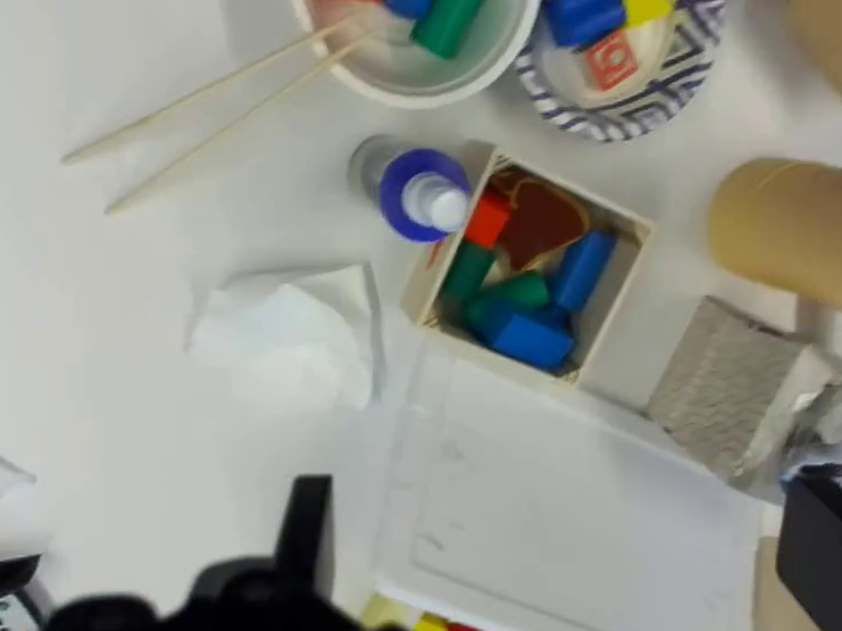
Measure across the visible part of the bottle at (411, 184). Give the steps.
Physical size ≈ 4.7 cm
Edges: (382, 214), (443, 153)
Size in pixels = sqrt((443 - 382)^2 + (214 - 153)^2) = 86 px
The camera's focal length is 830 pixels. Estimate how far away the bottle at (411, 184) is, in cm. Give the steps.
Distance = focal length * physical size / size in pixels = 830 * 4.7 / 86 = 45.4 cm
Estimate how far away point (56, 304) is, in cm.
58.0
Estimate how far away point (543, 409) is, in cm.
65.0
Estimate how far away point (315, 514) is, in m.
0.14
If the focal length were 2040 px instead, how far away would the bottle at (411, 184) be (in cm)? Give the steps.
Distance = focal length * physical size / size in pixels = 2040 * 4.7 / 86 = 111.5 cm
